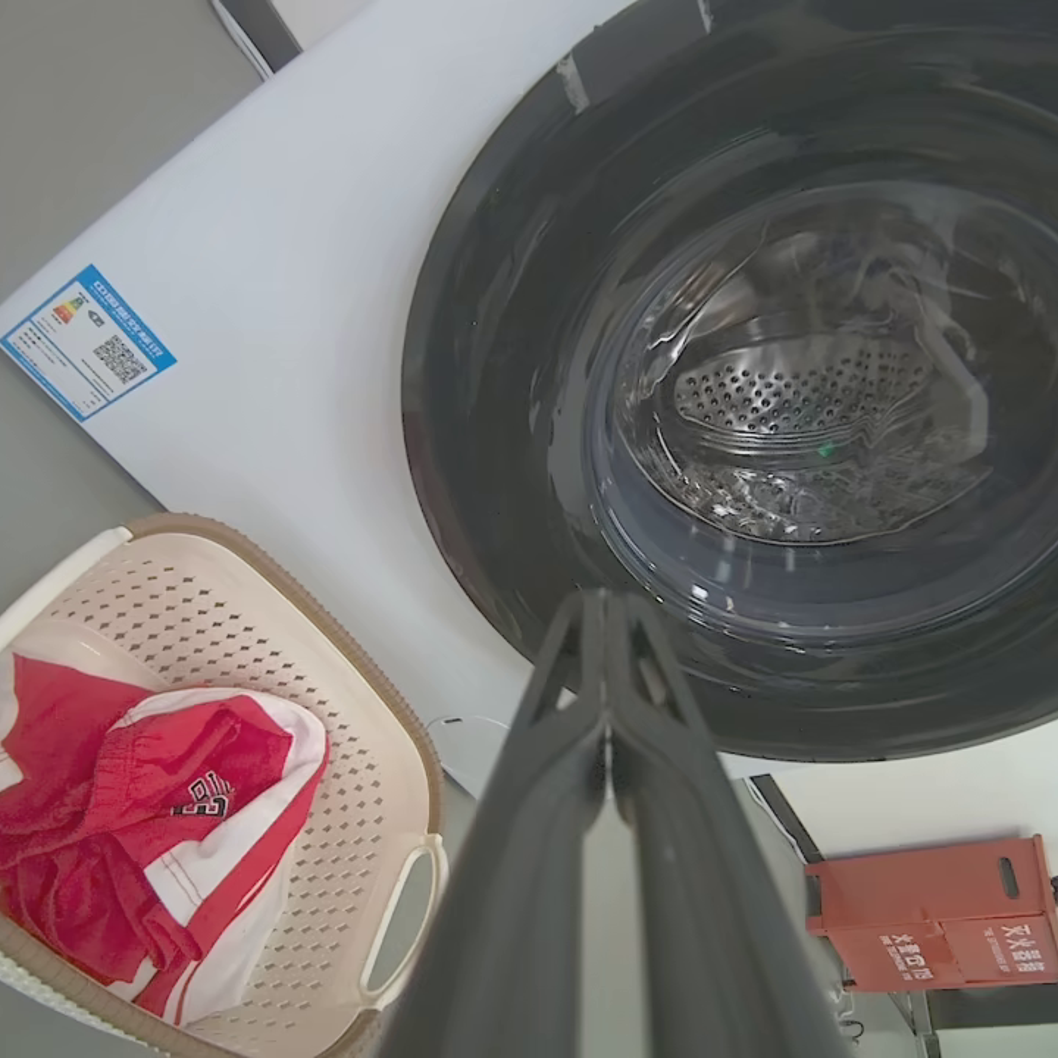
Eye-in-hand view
1. If the orange-red box at (933, 916) had to go to where the laundry basket at (169, 592) is, what would the move be in the camera's left/right, up/down and forward/back directions? (Unit: centimeters)
85.5 centimetres left, 68.9 centimetres up, 84.4 centimetres back
2. Do you think the orange-red box at (933, 916) is too wide for the gripper fingers if they open to 50 centimetres? Reply YES or NO.
NO
